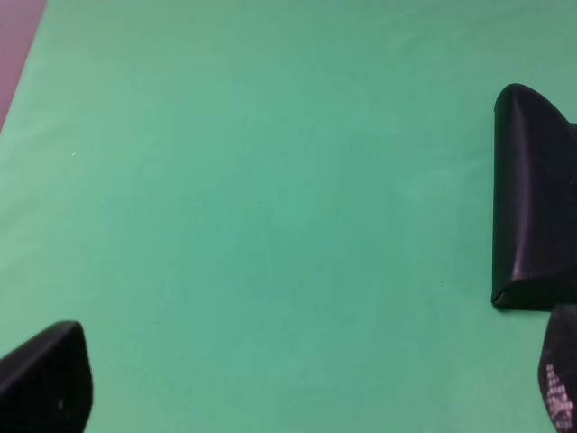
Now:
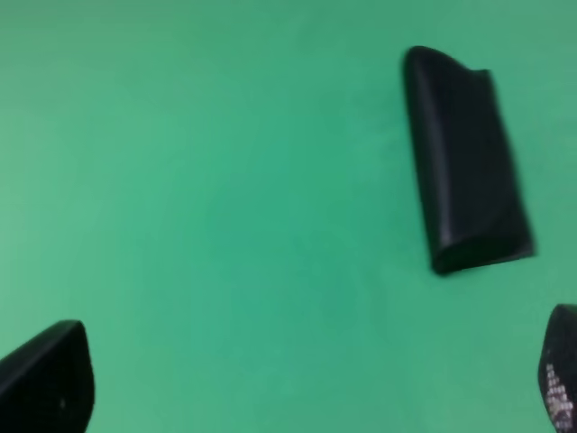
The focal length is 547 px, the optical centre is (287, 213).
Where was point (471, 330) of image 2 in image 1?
[524, 370]
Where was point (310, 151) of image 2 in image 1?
[389, 164]
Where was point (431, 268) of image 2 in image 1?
[493, 301]
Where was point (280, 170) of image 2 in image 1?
[356, 175]
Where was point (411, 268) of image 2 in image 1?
[472, 297]
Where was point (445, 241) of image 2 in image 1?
[516, 275]
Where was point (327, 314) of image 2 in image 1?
[379, 322]
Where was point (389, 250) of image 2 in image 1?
[453, 274]
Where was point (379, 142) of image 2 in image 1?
[459, 170]
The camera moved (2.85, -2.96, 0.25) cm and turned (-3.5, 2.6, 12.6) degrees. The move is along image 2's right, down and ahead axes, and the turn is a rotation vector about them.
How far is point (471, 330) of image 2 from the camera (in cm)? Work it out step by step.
In image 1: (524, 370)
Lens distortion: small
With the camera's turn undone = (524, 370) rotated by (3.5, -2.6, -12.6) degrees = (516, 281)
Disparity in y = 281 - 330 = -49 px
Pixels from centre = 281 - 213 = 68 px
Depth = (focal length * move down - pixels from centre * move ahead) / disparity = (547 * (-2.96) - 68 * 0.25) / (-49) = (-1619.12 - 17) / (-49) = -1636.12 / (-49) = 33.4 cm
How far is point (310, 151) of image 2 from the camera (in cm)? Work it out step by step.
In image 1: (389, 164)
Lens distortion: small
With the camera's turn undone = (389, 164) rotated by (3.5, -2.6, -12.6) degrees = (348, 112)
Disparity in y = 112 - 151 = -39 px
Pixels from centre = 112 - 213 = -101 px
Depth = (focal length * move down - pixels from centre * move ahead) / disparity = (547 * (-2.96) - (-101) * 0.25) / (-39) = (-1619.12 - (-25.25)) / (-39) = -1593.87 / (-39) = 40.9 cm
